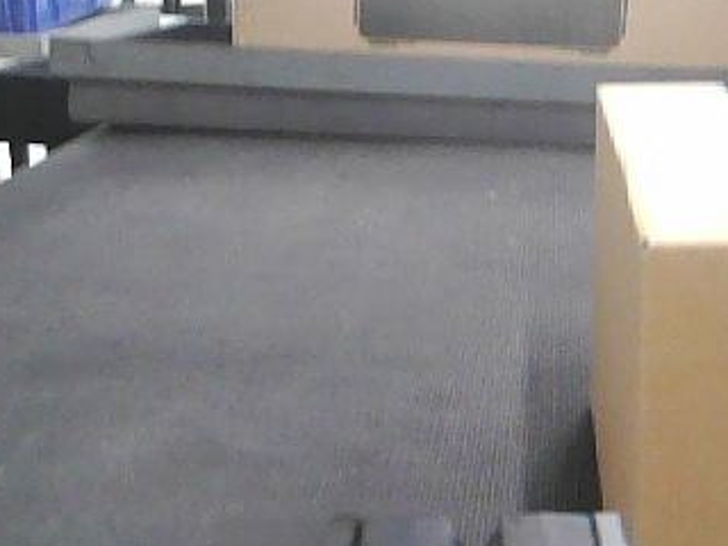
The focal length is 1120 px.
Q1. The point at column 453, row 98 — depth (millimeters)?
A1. It's roughly 1043 mm from the lens.

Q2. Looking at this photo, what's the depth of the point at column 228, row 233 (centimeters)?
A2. Roughly 78.9 cm from the viewpoint.

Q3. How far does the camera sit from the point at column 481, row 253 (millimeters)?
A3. 740 mm from the camera.

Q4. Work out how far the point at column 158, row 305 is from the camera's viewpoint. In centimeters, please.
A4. I'd say 65.7 cm.

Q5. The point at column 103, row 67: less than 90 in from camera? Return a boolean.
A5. True

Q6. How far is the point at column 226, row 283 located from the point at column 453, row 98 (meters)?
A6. 0.422 m or so.

